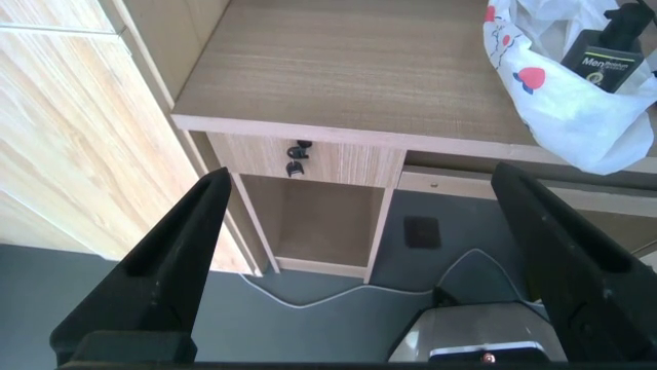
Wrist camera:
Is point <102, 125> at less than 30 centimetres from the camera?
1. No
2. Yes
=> 1.
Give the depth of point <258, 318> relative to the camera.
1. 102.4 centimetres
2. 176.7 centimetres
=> 1.
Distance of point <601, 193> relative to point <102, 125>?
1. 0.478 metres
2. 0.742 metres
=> 2.
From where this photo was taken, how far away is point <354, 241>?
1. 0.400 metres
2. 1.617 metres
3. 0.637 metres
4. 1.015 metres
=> 4.
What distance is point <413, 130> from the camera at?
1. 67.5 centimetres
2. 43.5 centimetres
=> 2.
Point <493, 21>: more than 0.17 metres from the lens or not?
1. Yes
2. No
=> 1.
